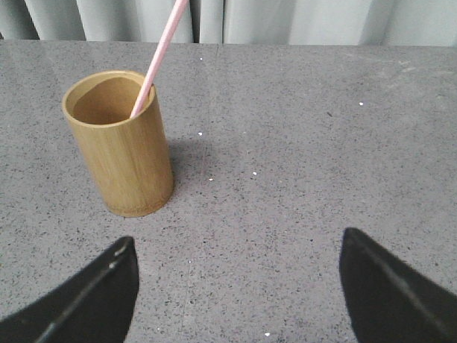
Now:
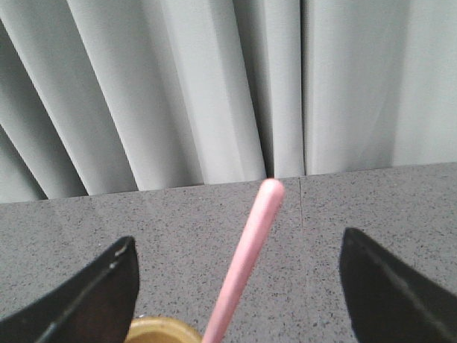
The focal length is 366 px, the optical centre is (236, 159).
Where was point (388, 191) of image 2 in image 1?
[276, 58]
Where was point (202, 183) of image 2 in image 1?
[140, 40]
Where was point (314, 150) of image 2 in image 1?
[230, 22]
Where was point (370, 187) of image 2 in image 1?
[265, 54]
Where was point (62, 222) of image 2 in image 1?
[21, 56]
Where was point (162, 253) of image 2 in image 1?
hidden
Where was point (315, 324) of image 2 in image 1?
[212, 123]
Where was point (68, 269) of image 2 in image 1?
[34, 86]
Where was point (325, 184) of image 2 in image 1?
[235, 50]
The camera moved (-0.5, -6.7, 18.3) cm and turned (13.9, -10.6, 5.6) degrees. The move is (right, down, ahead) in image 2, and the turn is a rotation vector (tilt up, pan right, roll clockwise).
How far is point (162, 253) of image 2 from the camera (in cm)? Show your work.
In image 1: hidden, so can't triangulate
Depth ≈ 41.1 cm
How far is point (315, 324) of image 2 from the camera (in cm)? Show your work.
In image 1: (212, 123)
Lens distortion: small
With the camera's turn undone = (212, 123) rotated by (-13.9, 10.6, -5.6) degrees = (281, 212)
Disparity in y = 212 − 324 = -112 px
Pixels from centre = 212 − 159 = 53 px
Depth = (focal length × move down − pixels from centre × move ahead) / disparity = (366 × (-6.7) − 53 × 18.3) / (-112) = (-2452.2 − 969.9) / (-112) = -3422.1 / (-112) = 30.6 cm
